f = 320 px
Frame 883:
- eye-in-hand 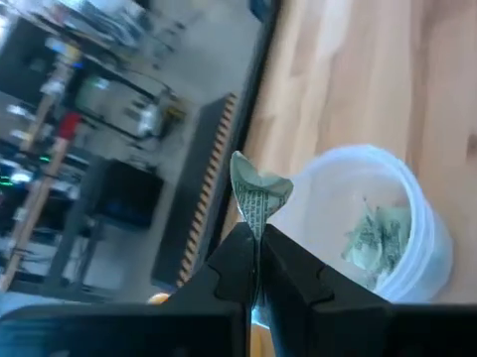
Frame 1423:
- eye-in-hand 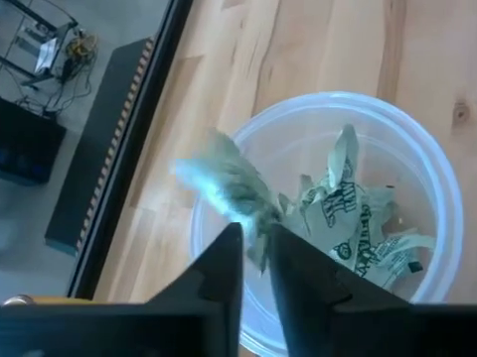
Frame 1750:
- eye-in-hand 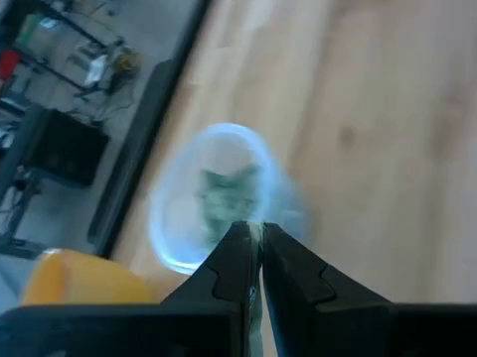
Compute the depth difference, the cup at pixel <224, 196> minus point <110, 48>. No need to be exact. approximately -292 cm
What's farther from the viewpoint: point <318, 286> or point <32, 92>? point <32, 92>
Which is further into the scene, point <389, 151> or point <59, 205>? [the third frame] point <59, 205>
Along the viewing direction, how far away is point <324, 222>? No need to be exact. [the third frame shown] approximately 25 cm
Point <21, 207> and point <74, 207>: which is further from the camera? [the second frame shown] point <21, 207>
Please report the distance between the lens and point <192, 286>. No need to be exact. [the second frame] approximately 6 cm
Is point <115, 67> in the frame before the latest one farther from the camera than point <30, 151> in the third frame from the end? no
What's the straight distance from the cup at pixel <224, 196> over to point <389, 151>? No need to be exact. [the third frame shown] approximately 12 cm
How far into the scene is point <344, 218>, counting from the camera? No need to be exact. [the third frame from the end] approximately 30 cm
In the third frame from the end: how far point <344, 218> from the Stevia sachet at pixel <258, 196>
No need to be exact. approximately 22 cm
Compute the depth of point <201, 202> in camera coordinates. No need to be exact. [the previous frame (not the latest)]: approximately 16 cm
